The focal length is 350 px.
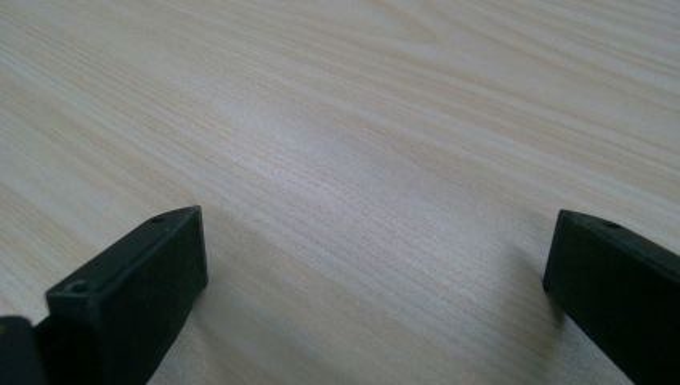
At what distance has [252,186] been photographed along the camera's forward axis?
0.112 meters

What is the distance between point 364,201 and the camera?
11.0 cm

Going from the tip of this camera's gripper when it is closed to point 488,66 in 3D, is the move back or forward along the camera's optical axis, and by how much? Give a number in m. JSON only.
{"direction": "forward", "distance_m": 0.021}

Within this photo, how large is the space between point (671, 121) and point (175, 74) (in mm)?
181

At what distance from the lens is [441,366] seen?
0.090m

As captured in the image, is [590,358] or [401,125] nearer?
[590,358]

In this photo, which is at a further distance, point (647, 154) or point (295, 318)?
point (647, 154)

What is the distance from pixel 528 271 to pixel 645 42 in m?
0.113

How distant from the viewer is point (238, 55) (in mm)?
137

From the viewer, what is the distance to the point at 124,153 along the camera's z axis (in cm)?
11.8

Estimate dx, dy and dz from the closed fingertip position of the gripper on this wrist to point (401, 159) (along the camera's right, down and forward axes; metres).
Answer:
(0.012, -0.020, 0.004)

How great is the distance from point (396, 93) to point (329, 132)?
3.0 cm

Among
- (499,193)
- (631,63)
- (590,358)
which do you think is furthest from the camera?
(631,63)

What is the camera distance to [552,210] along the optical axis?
0.108 m

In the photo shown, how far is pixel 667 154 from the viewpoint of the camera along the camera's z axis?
0.116 metres

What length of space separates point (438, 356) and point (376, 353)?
1.6 centimetres

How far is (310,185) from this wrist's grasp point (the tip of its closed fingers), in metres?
0.021

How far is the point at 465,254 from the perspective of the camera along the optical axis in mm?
102

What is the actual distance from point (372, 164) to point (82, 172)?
0.097 metres

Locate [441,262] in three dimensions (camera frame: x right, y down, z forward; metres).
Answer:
(0.030, 0.020, 0.101)

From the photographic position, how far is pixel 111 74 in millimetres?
133

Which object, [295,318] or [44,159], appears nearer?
[295,318]

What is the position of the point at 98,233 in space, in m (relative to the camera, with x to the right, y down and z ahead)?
(-0.074, 0.012, 0.106)

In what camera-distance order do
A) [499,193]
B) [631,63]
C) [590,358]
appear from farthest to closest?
[631,63] → [499,193] → [590,358]

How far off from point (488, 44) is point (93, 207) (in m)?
0.155

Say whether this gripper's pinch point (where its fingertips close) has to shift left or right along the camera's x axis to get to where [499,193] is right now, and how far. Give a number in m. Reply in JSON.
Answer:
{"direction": "right", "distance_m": 0.042}

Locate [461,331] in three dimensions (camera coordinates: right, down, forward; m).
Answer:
(0.033, 0.037, 0.093)
